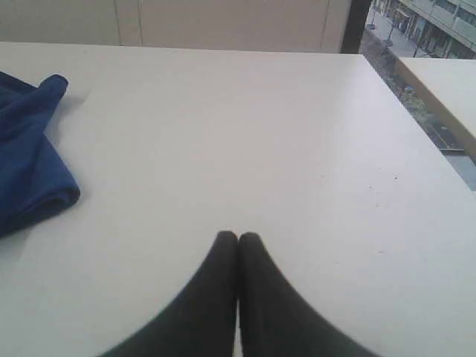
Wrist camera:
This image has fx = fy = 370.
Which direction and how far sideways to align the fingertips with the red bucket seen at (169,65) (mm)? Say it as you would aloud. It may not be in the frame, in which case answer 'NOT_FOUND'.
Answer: NOT_FOUND
Would moving the gripper 150 millimetres in its pointing direction leave it still before the towel seen at (30,156)? True or false? It may not be in the frame, in which case answer 'NOT_FOUND'.
Answer: True.
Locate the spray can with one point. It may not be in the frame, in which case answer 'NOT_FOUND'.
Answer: NOT_FOUND
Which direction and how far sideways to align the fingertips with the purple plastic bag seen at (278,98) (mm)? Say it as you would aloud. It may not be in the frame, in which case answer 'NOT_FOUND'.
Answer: NOT_FOUND
